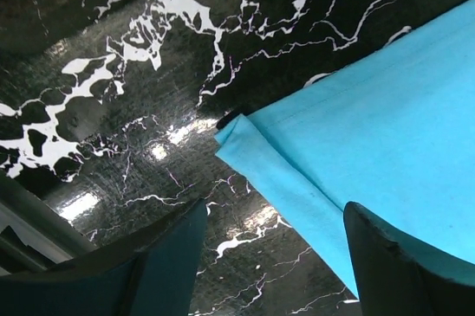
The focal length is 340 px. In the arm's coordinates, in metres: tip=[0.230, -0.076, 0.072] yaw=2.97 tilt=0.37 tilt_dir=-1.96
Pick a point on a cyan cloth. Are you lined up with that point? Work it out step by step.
Cyan cloth: at (430, 132)
Spot straight below the gripper: (267, 156)
Error right in the image ≈ 0.102 m
Error up in the image ≈ 0.009 m
Image right, in the arm's axes = (cos(yaw), sin(yaw)) = (cos(2.97), sin(2.97)) = (-0.985, 0.171)
Image up, in the arm's axes = (-sin(yaw), cos(yaw)) = (-0.171, -0.985)
Move = error right · image right + error up · image up = 0.102 · (-0.985, 0.171) + 0.009 · (-0.171, -0.985) = (-0.102, 0.009) m
Goal = tip + move = (0.230, -0.076) + (-0.102, 0.009) = (0.128, -0.067) m
Distance to move = √((-0.102)² + 0.009²) = 0.102 m
Lined up (within 0.02 m)? 0.102 ≥ 0.02, so no
